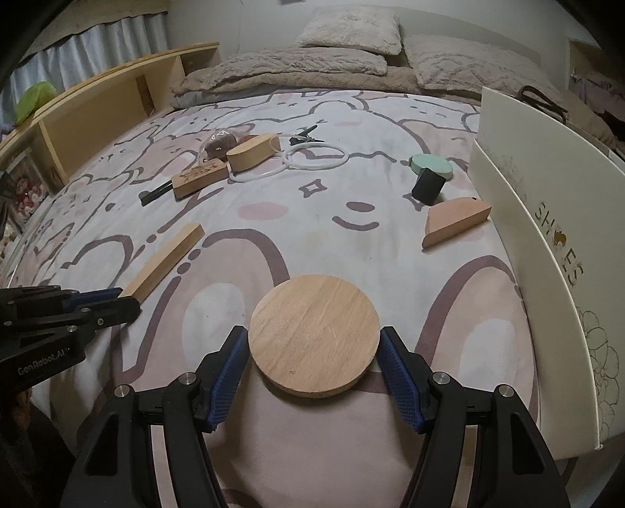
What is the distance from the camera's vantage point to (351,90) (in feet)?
1.822

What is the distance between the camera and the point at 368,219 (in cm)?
18.6

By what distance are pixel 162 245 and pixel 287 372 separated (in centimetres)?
17.8

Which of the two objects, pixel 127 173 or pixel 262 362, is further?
pixel 127 173

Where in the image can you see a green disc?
(432,166)

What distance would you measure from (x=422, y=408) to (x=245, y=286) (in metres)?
0.126

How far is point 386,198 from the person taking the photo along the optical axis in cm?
20.4

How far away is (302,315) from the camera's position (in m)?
0.118

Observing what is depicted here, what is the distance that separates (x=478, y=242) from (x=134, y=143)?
2.739 feet

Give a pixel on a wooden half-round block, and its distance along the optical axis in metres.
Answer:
[455, 223], 0.158 metres

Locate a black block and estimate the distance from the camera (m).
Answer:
[428,186], 0.192 m

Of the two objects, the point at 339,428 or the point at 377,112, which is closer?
the point at 339,428

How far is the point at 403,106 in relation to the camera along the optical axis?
0.432 m

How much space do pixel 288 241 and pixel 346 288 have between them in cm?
6.9

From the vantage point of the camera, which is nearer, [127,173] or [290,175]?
[290,175]

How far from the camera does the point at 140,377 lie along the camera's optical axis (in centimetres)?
11.0

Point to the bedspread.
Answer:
(352,164)

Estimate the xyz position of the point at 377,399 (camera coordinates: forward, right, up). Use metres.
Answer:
(0.100, 0.030, -0.061)

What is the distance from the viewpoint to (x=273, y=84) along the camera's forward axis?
63.0 centimetres

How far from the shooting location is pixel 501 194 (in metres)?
0.156

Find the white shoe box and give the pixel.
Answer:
(547, 242)

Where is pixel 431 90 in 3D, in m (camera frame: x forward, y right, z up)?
(0.544, 0.370, 0.569)
